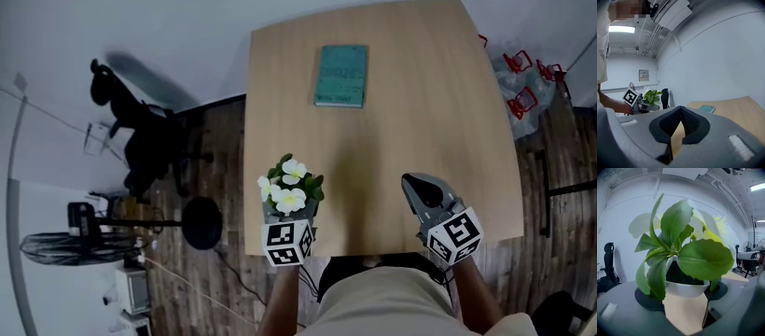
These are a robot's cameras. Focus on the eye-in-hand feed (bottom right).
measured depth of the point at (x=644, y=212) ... 0.617 m
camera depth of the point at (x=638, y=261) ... 0.758 m
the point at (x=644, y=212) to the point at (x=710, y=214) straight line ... 1.487 m
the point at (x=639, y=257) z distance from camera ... 0.754 m
